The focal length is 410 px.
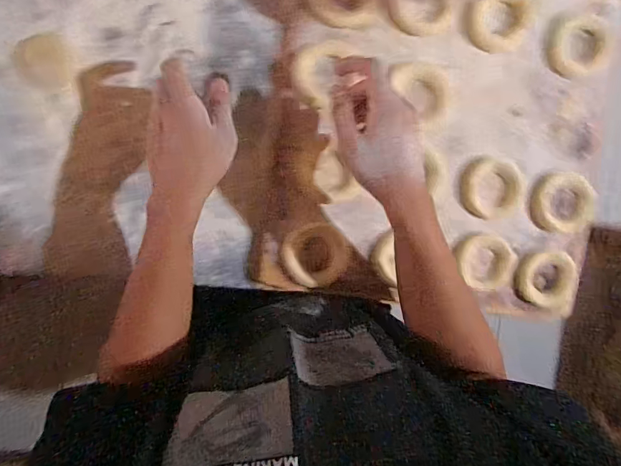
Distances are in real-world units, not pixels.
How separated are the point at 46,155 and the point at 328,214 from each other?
33.8 cm

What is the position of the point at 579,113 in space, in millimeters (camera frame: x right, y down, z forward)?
(343, -153, 519)

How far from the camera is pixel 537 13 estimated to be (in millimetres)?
496

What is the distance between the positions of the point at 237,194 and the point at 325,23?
22.5 cm

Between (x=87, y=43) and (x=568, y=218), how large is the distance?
0.637 m

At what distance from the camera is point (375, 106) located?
0.358 m

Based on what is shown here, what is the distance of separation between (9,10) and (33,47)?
4.1 cm

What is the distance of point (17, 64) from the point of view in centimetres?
44.2

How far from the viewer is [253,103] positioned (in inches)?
19.42

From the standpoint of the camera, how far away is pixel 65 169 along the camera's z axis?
0.477 metres

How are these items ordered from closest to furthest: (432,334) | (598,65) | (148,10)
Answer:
1. (432,334)
2. (148,10)
3. (598,65)

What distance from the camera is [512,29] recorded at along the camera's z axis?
496 millimetres

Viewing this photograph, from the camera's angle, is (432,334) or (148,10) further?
(148,10)

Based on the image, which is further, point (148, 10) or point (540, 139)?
point (540, 139)

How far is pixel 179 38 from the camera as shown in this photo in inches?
18.79

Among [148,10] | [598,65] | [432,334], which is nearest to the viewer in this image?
[432,334]

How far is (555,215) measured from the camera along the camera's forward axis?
1.763 ft

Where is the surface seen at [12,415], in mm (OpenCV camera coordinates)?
(-334, 204, 455)

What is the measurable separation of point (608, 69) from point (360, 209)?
1.202ft

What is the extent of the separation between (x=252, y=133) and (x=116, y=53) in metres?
0.176

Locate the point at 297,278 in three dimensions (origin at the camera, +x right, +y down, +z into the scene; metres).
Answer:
(-0.016, 0.055, 0.492)

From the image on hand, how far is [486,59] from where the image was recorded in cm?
50.3

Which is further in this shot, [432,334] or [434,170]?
[434,170]
